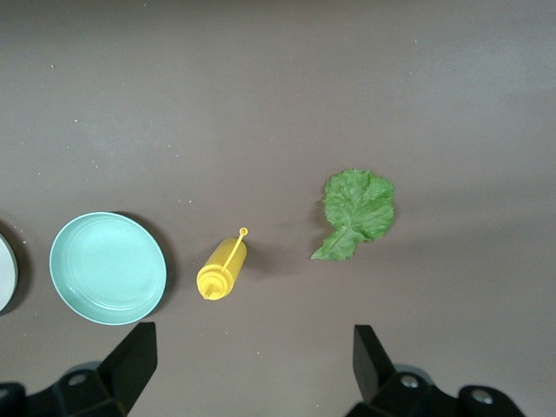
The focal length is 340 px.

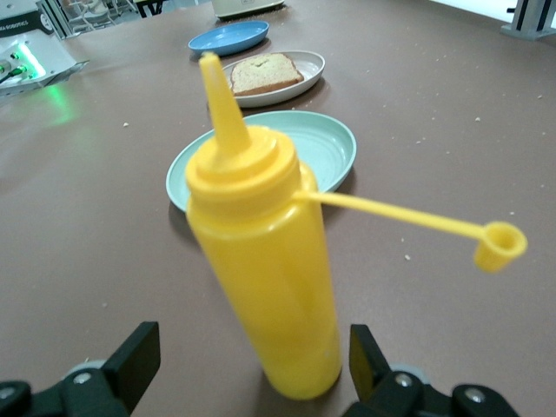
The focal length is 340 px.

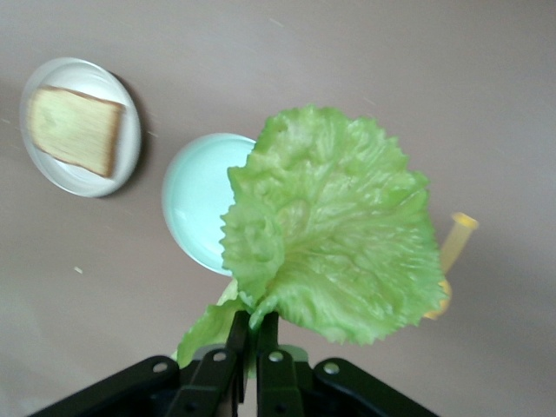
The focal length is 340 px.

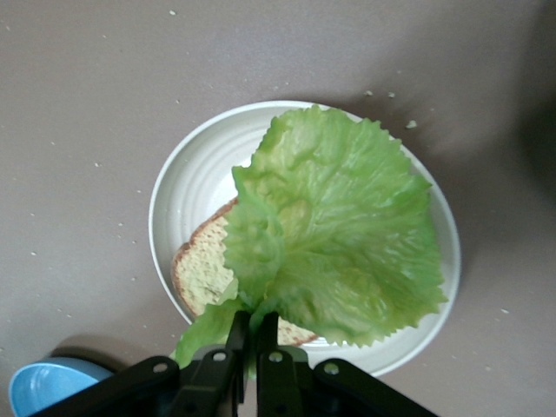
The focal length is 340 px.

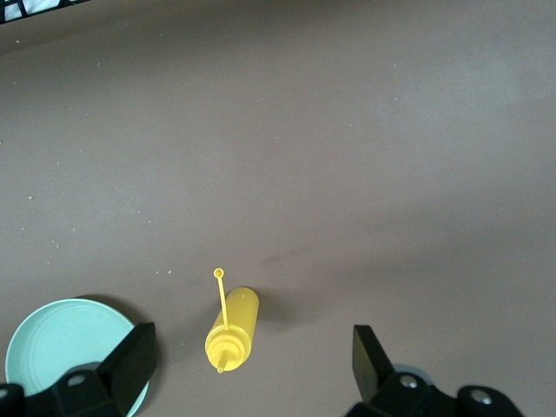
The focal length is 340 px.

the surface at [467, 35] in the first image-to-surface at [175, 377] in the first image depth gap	12.1 cm
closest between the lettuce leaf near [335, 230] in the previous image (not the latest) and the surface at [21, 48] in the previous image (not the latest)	the lettuce leaf near [335, 230] in the previous image (not the latest)
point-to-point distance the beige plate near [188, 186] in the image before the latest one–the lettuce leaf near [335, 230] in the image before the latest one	11.2 cm
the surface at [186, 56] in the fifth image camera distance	46.2 cm
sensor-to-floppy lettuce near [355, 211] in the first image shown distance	54.0 cm
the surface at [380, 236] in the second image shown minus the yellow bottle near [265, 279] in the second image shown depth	15.6 cm
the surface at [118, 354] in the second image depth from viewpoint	12.1 cm
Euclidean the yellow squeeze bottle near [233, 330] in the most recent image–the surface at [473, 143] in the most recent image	40.4 cm
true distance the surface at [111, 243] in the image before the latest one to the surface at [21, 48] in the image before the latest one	16.0 cm
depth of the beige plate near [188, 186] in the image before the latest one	22.6 cm
